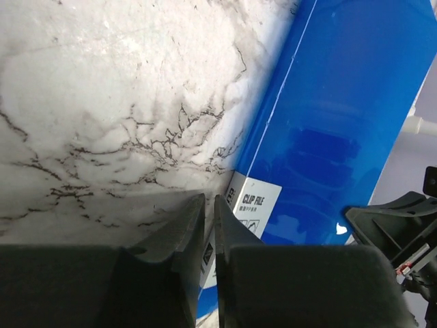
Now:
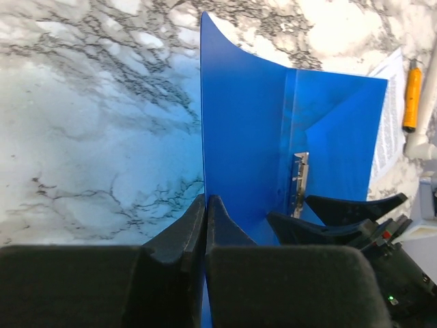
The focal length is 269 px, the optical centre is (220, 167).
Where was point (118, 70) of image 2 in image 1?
out of view
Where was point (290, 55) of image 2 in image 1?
out of view
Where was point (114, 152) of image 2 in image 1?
out of view
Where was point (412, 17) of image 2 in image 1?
out of view
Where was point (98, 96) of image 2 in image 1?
out of view
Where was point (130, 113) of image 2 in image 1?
out of view
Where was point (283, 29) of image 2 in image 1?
out of view
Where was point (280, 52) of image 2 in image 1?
out of view
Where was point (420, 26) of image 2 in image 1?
out of view
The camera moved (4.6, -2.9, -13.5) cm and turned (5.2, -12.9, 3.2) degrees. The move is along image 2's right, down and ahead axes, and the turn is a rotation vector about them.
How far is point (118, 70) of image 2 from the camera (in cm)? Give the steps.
Same point in image 1: out of view, so can't triangulate
Depth by eye ≈ 20.2 cm
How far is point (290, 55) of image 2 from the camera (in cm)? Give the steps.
Same point in image 1: out of view, so can't triangulate
Depth by eye ≈ 30.9 cm
